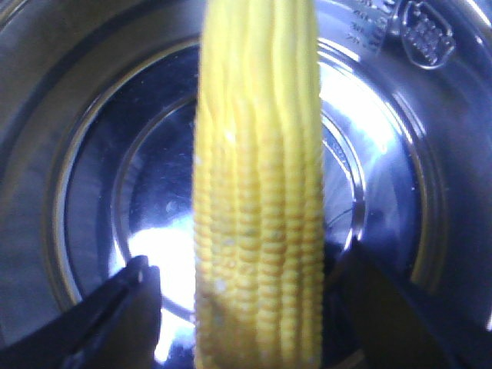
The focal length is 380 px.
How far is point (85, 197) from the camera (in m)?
0.192
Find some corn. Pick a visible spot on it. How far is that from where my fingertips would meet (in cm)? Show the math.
Where the fingertips would meet: at (253, 279), depth ≈ 11.7 cm
Corn: at (258, 200), depth ≈ 11.1 cm
Ahead = object depth − fingertip depth = 11.1 − 11.7 = -0.6 cm
Right of the fingertips ≈ 0.1 cm
Down from the fingertips ≈ -2.5 cm
Distance = √(ahead² + right² + down²) = √((-0.6)² + 0.1² + (-2.5)²) = 2.6 cm
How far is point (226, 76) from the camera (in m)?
0.111
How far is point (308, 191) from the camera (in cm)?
11.3
